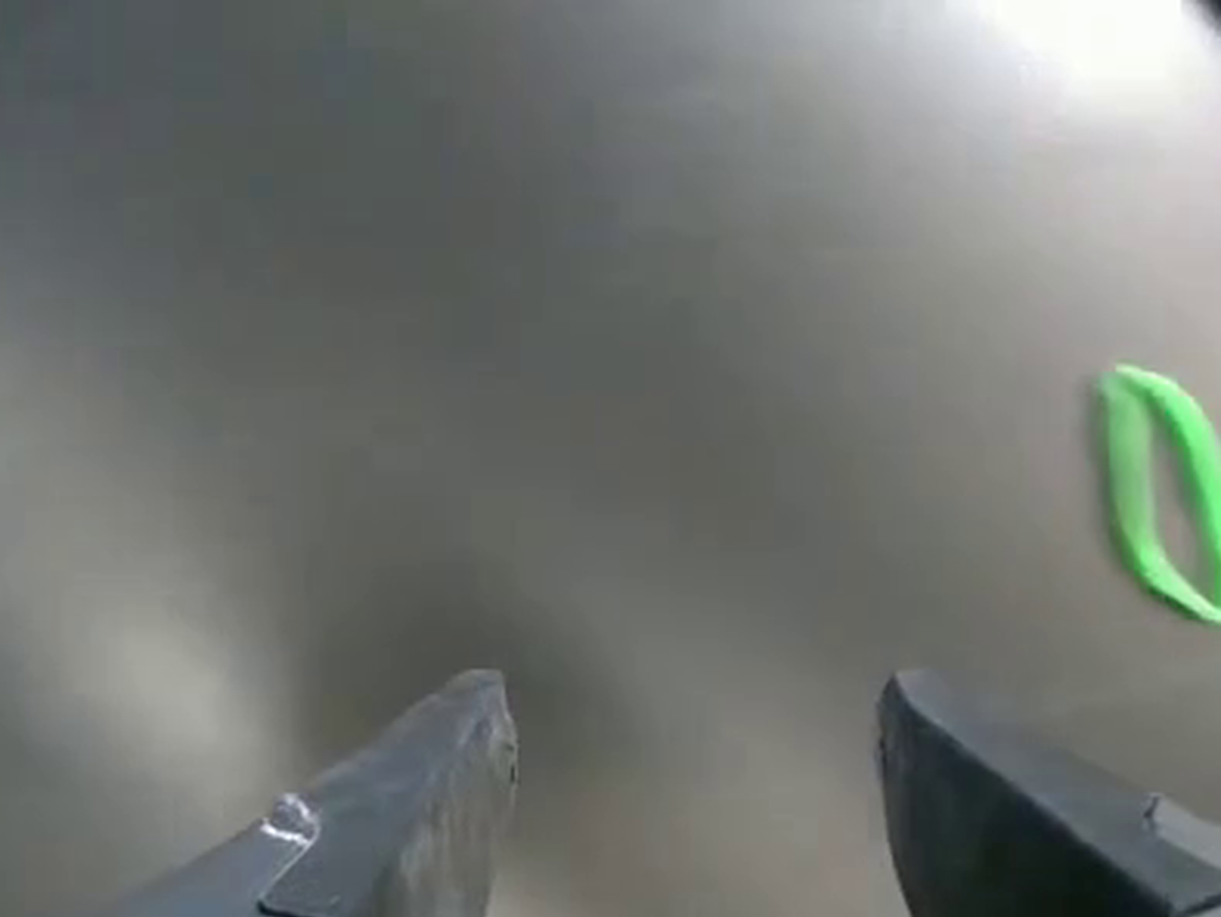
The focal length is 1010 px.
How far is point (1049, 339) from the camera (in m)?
0.292
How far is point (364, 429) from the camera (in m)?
0.256
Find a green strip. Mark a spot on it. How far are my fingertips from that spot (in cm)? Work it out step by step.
Where the fingertips would meet: at (716, 727), depth ~ 10.9 cm
Green strip: at (1148, 401), depth ~ 29.6 cm
Forward = object depth - fingertip depth = 29.6 - 10.9 = 18.7 cm
Right of the fingertips ~ 14.6 cm
Down from the fingertips ~ -6.4 cm
Distance = sqrt(forward**2 + right**2 + down**2) = sqrt(18.7**2 + 14.6**2 + (-6.4)**2) = 24.6 cm
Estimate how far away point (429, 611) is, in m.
0.255
